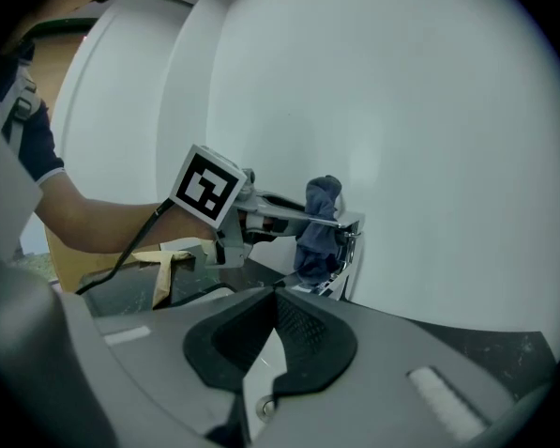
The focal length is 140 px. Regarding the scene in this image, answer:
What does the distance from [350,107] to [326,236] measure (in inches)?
9.13

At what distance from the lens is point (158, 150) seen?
36.2cm

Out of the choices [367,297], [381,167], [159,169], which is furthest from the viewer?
[159,169]

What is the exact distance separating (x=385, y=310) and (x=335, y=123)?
0.361 metres

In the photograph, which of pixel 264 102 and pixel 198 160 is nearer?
pixel 198 160

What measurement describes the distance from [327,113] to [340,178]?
131 millimetres

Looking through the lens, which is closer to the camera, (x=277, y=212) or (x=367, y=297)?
(x=277, y=212)

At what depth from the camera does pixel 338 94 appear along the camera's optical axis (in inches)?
7.78

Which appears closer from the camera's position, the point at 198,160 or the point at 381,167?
the point at 198,160

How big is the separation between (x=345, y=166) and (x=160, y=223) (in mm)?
291

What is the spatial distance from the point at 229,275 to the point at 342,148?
1.203 feet

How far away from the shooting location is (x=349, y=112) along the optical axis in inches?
7.77

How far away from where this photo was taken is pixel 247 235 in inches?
6.78

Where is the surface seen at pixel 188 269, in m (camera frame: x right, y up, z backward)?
(-0.247, -0.124, -0.333)

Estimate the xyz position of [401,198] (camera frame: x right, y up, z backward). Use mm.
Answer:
(189, 38, -180)

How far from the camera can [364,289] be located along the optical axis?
0.775 ft

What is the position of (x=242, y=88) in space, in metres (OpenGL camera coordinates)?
(-0.115, 0.425, -0.331)

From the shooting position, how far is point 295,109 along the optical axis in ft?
0.840

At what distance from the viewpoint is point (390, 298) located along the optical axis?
20.6 cm

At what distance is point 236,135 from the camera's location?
0.376 meters

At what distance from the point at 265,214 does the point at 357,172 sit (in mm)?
175

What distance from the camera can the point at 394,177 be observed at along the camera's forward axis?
18.1 centimetres

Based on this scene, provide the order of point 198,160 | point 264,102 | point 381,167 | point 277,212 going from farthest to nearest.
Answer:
point 264,102
point 381,167
point 277,212
point 198,160
